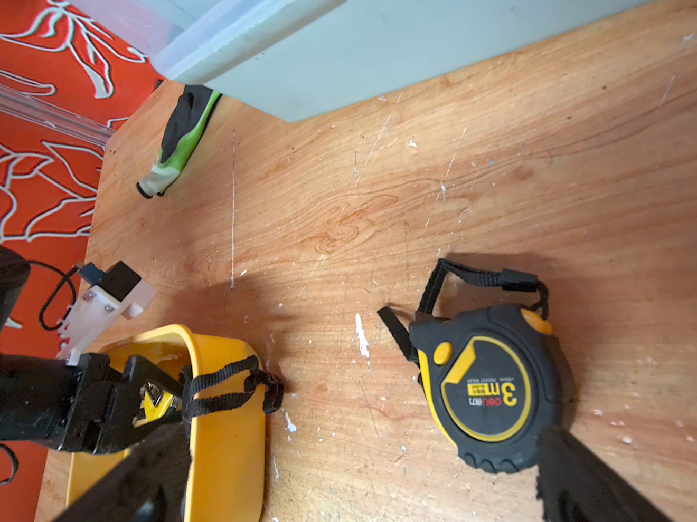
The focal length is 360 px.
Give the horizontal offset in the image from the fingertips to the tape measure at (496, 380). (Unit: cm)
It comes to 5.2 centimeters right.

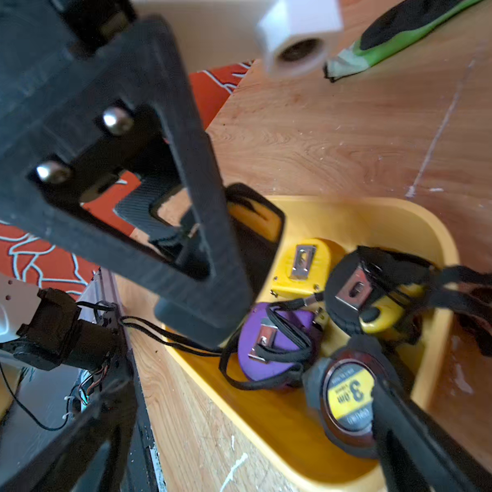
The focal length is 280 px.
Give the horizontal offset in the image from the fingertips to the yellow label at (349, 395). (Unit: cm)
It comes to 5.1 centimeters right.

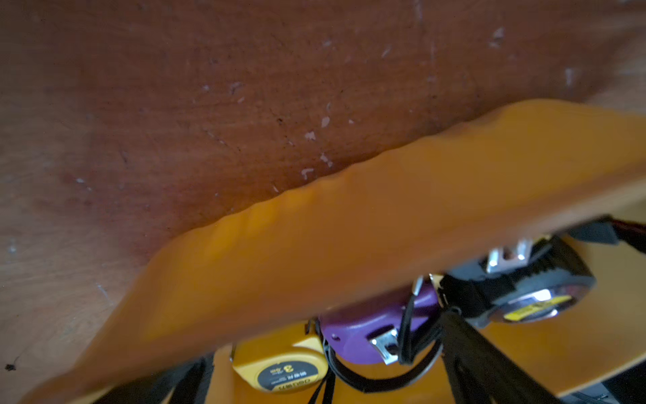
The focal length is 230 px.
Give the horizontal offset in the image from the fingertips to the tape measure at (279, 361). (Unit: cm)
It comes to 2.8 centimeters left.

